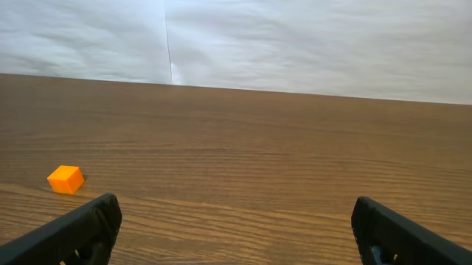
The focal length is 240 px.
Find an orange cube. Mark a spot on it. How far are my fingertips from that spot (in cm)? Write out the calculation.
Where the fingertips would meet: at (235, 209), depth ≈ 9.9 cm
Orange cube: at (66, 179), depth ≈ 30.9 cm
Ahead = object depth - fingertip depth = 30.9 - 9.9 = 21.0 cm
Right of the fingertips ≈ -21.8 cm
Down from the fingertips ≈ 2.6 cm
Total distance = sqrt(ahead^2 + right^2 + down^2) = sqrt(21.0^2 + (-21.8)^2 + 2.6^2) = 30.4 cm
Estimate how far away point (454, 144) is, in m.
0.45
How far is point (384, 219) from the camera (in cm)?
8.0
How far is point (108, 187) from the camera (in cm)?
33.6
